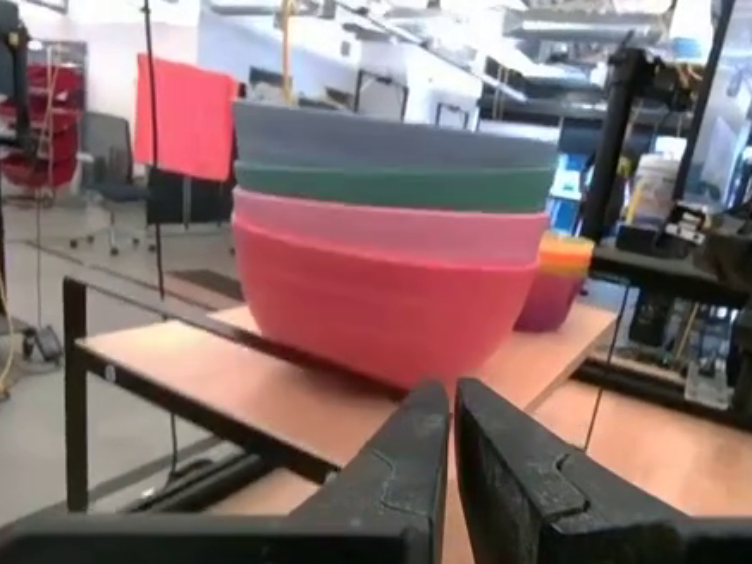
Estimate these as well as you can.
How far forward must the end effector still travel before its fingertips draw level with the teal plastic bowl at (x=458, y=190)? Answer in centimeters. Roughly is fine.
Approximately 11 centimeters
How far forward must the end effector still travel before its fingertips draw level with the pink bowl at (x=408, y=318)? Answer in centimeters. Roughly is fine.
Approximately 11 centimeters
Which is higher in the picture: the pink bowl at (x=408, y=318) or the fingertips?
The pink bowl at (x=408, y=318)
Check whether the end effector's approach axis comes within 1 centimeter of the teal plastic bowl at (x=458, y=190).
Nope
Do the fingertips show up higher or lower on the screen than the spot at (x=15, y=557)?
Higher
